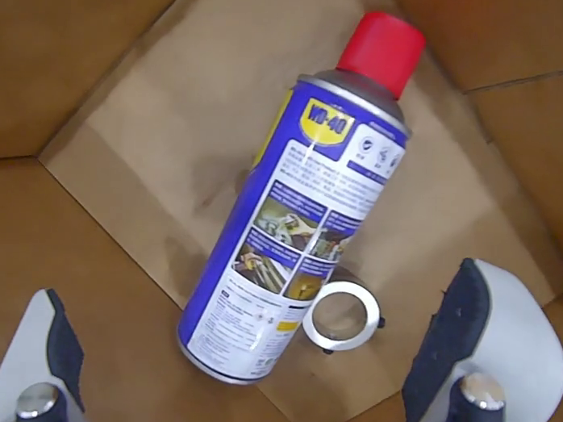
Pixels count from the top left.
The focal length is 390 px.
Test: the blue spray can at column 302, row 213 width greater than 10 centimetres?
no
The blue spray can at column 302, row 213: how long? I need it in cm. Number only.
19.6
